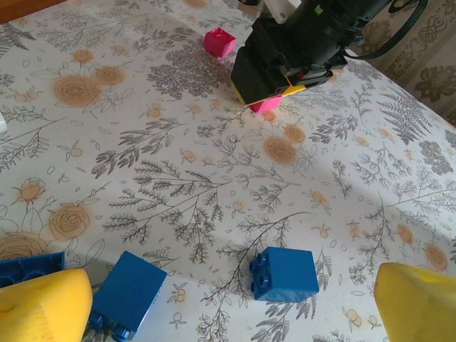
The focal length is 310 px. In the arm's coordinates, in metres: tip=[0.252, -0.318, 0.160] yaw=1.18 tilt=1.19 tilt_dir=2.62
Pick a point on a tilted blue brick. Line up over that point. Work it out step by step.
Tilted blue brick: at (127, 296)
Spot straight below the gripper: below the picture
Error right in the picture: about -0.029 m
Error up in the picture: about 0.027 m
Picture right, in the arm's axes = (cos(yaw), sin(yaw)) = (cos(1.18), sin(1.18)) = (0.381, 0.925)
Picture up, in the arm's axes = (-sin(yaw), cos(yaw)) = (-0.925, 0.381)
Move = error right * picture right + error up * picture up = -0.029 * (0.381, 0.925) + 0.027 * (-0.925, 0.381) = (-0.036, -0.017) m
New position = tip + move = (0.252, -0.318) + (-0.036, -0.017) = (0.216, -0.335) m
Length of the move = sqrt((-0.036)^2 + (-0.017)^2) = 0.040 m
Lined up before moving (within 0.02 m)? 0.040 >= 0.02, so no
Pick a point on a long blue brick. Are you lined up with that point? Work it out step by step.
Long blue brick: at (13, 272)
Spot straight below the gripper: below the picture
Error right in the picture: about -0.096 m
Error up in the picture: about 0.038 m
Picture right, in the arm's axes = (cos(yaw), sin(yaw)) = (cos(1.18), sin(1.18)) = (0.381, 0.925)
Picture up, in the arm's axes = (-sin(yaw), cos(yaw)) = (-0.925, 0.381)
Move = error right * picture right + error up * picture up = -0.096 * (0.381, 0.925) + 0.038 * (-0.925, 0.381) = (-0.072, -0.074) m
New position = tip + move = (0.252, -0.318) + (-0.072, -0.074) = (0.180, -0.392) m
Length of the move = sqrt((-0.072)^2 + (-0.074)^2) = 0.103 m
Lined up (within 0.02 m)? 0.103 >= 0.02, so no
